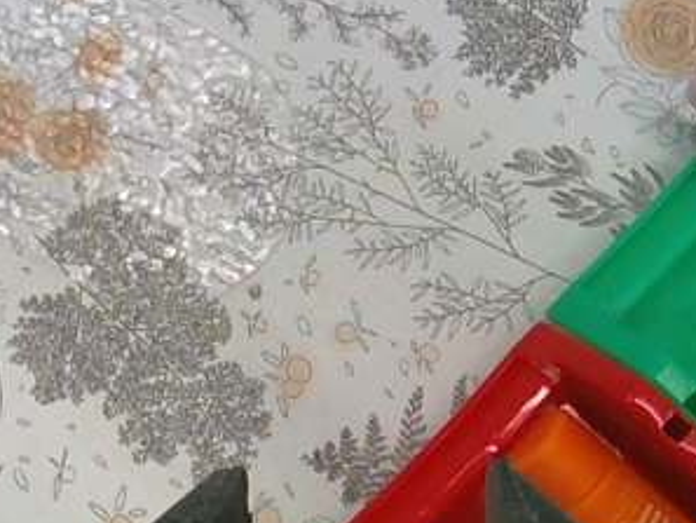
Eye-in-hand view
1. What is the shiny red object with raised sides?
a plastic bin
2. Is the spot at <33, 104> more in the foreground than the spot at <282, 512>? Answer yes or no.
No.
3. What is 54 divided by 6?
9
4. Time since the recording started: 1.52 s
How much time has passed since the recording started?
1.52 seconds have passed since the recording started.
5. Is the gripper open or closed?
The gripper is open.
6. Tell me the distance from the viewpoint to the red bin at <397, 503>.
Approximately 312 millimeters.
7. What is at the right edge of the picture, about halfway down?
a green plastic container
